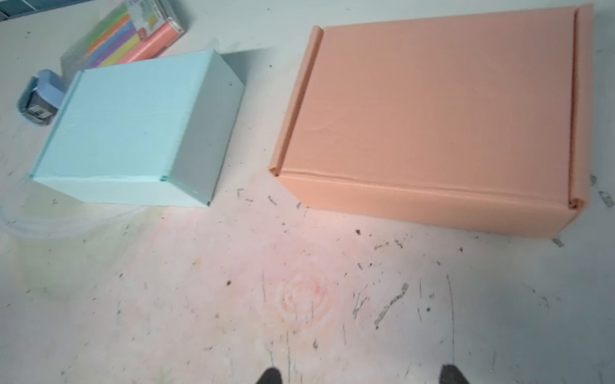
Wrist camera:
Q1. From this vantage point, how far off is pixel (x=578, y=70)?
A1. 131 millimeters

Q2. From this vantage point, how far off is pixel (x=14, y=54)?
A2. 528 millimeters

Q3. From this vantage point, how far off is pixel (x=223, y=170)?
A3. 262 millimeters

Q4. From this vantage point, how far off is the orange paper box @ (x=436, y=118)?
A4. 154 millimeters

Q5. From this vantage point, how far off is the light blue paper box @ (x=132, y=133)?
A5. 255 millimeters

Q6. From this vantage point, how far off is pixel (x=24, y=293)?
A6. 313 millimeters

